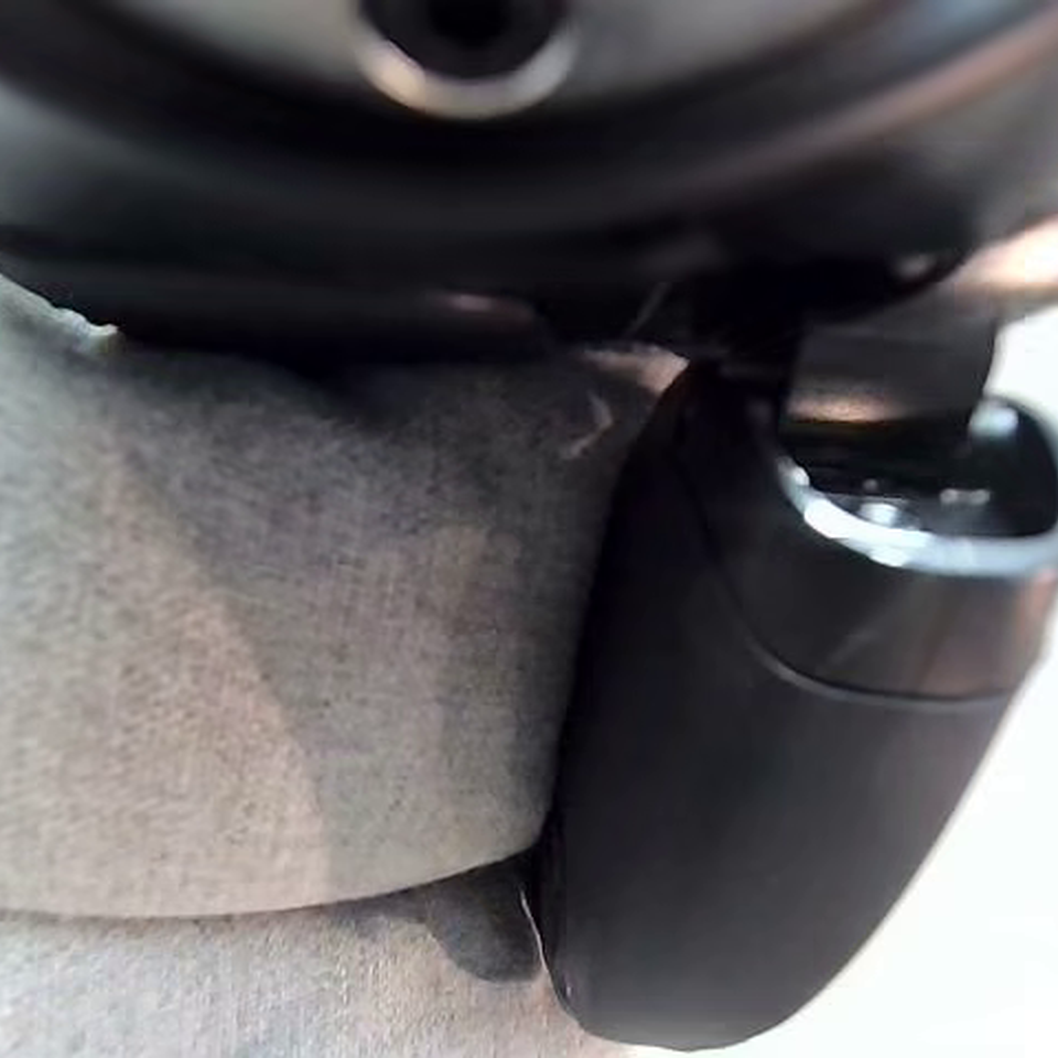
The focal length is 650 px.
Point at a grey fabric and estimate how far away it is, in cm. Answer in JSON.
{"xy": [135, 629], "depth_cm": 6.3}
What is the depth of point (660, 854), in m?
0.067
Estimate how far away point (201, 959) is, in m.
0.073
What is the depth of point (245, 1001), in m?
0.076
